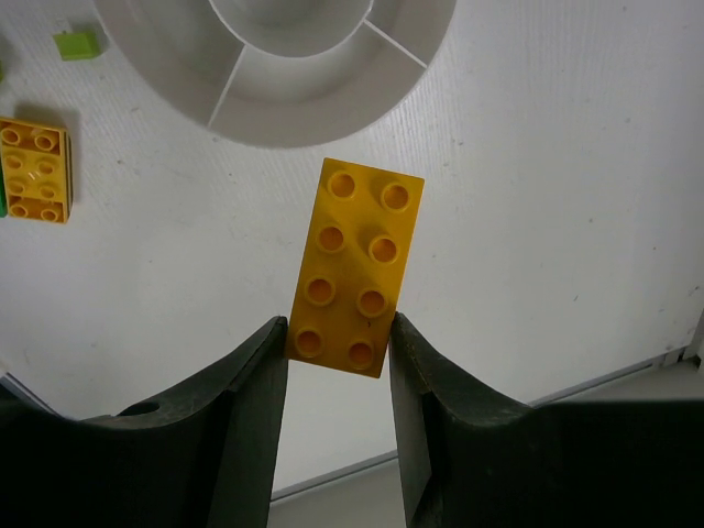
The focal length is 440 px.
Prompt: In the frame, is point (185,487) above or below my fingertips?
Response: Point (185,487) appears below the fingertips in the frame.

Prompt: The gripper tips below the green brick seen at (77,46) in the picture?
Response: Yes.

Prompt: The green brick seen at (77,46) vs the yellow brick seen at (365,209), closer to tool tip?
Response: The yellow brick, it's closer.

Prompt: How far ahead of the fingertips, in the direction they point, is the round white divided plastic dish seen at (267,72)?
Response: 7.4in along the approach axis.

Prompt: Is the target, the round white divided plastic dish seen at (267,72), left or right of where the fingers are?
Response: For the round white divided plastic dish seen at (267,72), it's left.

